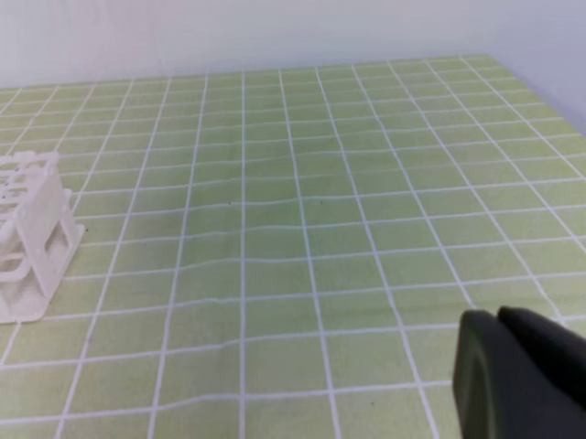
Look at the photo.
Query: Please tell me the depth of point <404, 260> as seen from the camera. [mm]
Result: Approximately 387 mm.
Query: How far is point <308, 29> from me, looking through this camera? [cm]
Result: That's 72.4 cm.
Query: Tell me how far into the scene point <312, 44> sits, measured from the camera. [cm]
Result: Point <312, 44> sits about 73.6 cm away.
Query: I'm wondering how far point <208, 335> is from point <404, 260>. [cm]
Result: roughly 14.6 cm
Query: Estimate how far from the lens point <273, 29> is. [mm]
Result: Somewhere near 722 mm.
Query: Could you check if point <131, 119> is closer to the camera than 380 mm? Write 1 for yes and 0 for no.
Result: 0
